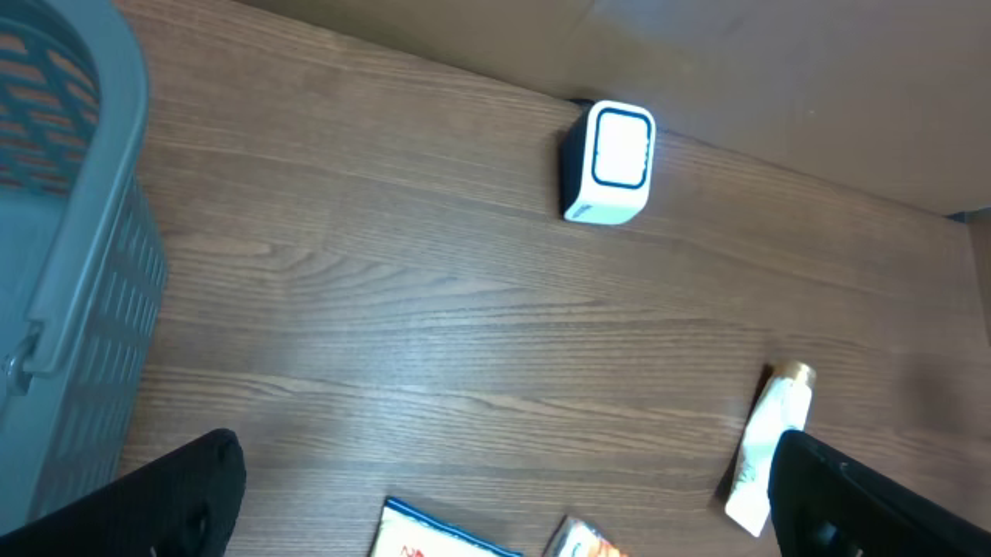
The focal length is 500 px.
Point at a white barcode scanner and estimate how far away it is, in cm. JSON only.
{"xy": [607, 147], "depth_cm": 55.4}
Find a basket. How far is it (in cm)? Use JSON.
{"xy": [81, 240], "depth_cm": 20.1}
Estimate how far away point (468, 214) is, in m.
0.562
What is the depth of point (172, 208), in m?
0.454
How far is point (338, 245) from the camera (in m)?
0.502
